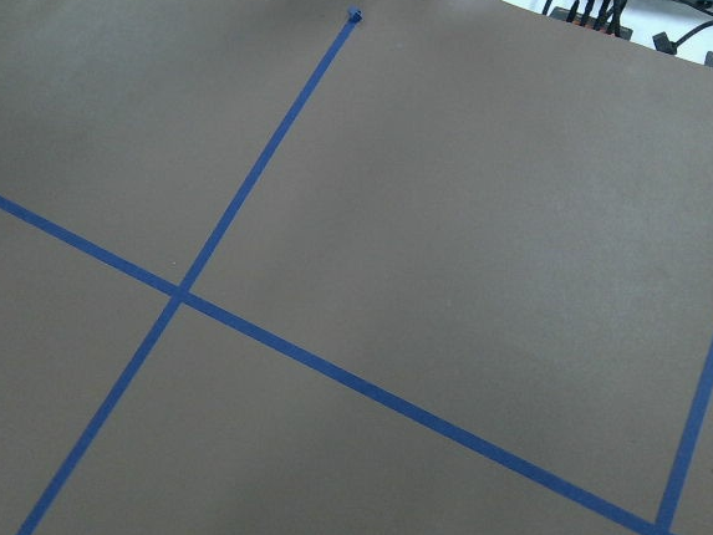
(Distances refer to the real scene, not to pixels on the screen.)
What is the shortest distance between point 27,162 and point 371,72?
0.34 meters

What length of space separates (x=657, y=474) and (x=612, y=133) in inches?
11.11

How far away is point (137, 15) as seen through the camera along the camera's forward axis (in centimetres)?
59.4

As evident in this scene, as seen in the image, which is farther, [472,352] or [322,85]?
[322,85]

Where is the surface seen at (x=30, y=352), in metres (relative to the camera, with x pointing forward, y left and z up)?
(0.464, 0.265, -0.069)

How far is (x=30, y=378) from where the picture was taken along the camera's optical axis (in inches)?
17.97

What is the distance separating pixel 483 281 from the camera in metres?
0.47

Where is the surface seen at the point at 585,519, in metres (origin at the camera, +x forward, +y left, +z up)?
(0.398, -0.156, -0.172)

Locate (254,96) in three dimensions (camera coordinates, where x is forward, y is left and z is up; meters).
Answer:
(0.547, 0.098, 0.164)

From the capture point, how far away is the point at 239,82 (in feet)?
1.82

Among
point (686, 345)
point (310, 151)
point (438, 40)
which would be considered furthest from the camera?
point (438, 40)

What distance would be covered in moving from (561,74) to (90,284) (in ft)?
1.52

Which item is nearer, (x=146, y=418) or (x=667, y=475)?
(x=667, y=475)

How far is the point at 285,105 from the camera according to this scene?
1.775ft

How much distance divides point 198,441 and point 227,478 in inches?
1.40

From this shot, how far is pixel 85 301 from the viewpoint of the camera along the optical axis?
47.8cm

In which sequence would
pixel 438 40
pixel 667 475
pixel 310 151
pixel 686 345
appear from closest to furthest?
pixel 667 475 → pixel 686 345 → pixel 310 151 → pixel 438 40

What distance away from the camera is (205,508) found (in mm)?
415

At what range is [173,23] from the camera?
587 mm

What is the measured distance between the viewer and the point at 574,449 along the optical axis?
1.361 ft

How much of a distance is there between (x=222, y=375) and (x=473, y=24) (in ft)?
1.33

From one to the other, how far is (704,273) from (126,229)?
0.48 metres

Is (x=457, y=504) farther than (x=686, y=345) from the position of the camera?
No
